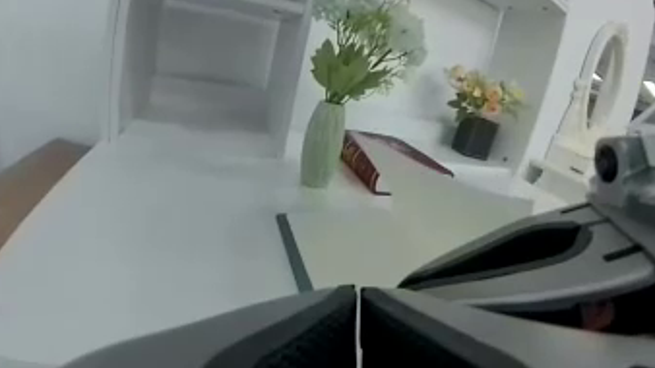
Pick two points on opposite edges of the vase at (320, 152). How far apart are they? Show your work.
True size: about 12.1 cm
Endpoints: (315, 186), (329, 104)
Apparent size = sqrt((329 - 315)^2 + (186 - 104)^2) = 83 px
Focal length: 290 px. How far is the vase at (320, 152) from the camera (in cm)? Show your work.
Depth = focal length * true size / apparent size = 290 * 12.1 / 83 = 42.3 cm
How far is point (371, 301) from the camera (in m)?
0.098
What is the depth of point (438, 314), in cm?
7.9
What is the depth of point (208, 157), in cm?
42.2
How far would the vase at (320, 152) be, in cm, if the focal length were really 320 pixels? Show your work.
Depth = focal length * true size / apparent size = 320 * 12.1 / 83 = 46.7 cm
